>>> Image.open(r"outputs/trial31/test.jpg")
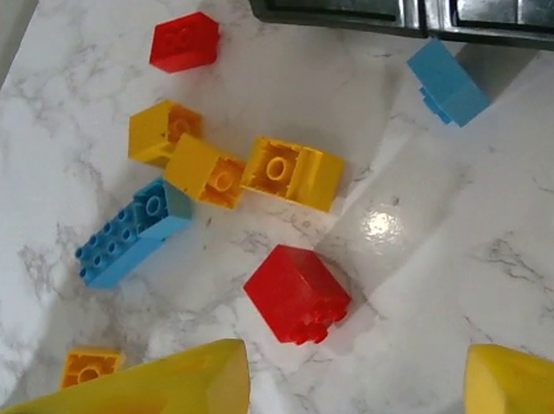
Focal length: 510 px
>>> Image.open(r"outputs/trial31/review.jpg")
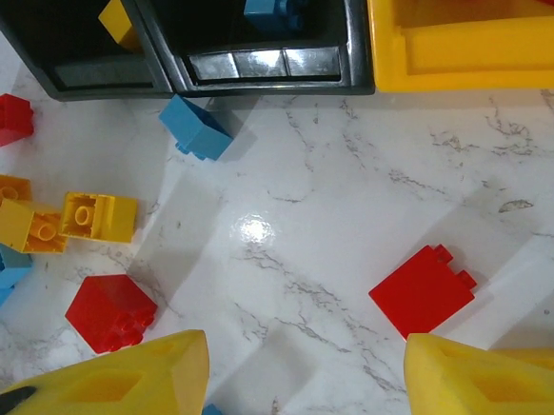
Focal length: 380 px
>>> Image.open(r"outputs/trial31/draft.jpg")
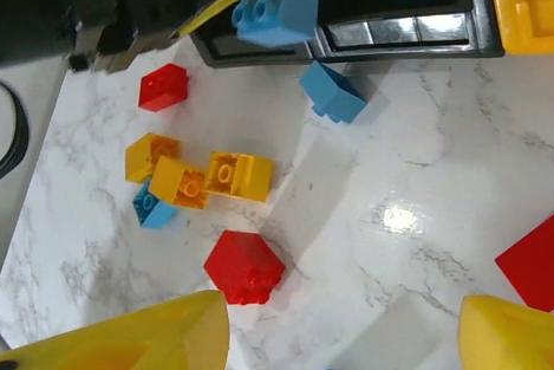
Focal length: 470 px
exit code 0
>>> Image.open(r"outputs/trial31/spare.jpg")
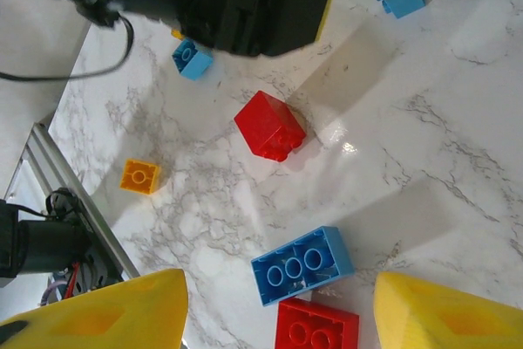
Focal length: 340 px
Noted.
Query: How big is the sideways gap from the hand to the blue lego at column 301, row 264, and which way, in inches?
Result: 0.5 to the right
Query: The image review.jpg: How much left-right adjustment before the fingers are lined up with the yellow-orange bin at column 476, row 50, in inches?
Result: 2.8 to the right
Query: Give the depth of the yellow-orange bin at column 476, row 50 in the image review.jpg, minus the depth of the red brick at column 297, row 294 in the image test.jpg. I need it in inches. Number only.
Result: -3.5
